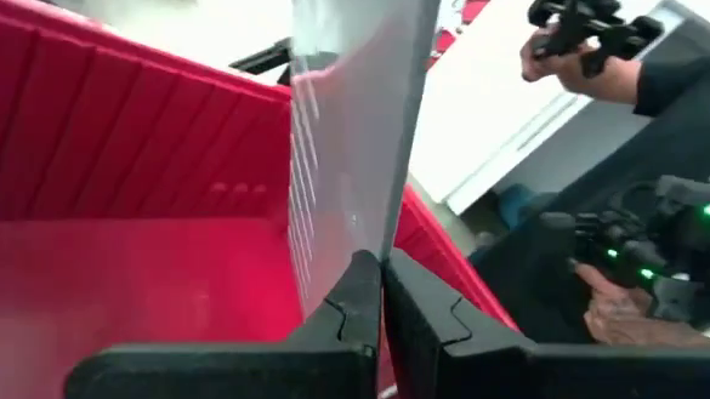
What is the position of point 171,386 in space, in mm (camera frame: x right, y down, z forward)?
(-16, 16, 34)

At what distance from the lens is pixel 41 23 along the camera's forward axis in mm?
234

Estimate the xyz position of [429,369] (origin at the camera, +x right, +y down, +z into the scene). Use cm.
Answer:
(1.2, 2.9, 6.6)

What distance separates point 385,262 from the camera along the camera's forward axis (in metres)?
0.095

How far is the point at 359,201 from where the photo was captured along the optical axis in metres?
0.113

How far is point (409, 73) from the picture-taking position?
0.074 metres

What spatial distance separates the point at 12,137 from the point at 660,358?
35.3 centimetres

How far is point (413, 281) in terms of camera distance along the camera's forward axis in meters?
0.081

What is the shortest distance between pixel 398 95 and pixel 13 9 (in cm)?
26.9

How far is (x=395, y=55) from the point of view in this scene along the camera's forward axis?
0.260ft

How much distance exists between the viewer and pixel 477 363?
0.049 metres

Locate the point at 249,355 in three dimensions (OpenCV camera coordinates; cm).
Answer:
(-0.9, 1.4, 3.4)

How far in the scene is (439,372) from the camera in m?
0.061

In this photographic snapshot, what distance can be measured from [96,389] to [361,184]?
83mm

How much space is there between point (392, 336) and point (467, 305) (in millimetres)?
25

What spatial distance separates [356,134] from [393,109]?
0.096 feet

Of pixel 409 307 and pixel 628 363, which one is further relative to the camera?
pixel 409 307

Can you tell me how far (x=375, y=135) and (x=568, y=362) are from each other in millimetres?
68

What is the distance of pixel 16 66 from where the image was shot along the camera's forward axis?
0.784 ft

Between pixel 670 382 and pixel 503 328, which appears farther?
pixel 503 328

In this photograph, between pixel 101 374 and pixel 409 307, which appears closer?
pixel 101 374
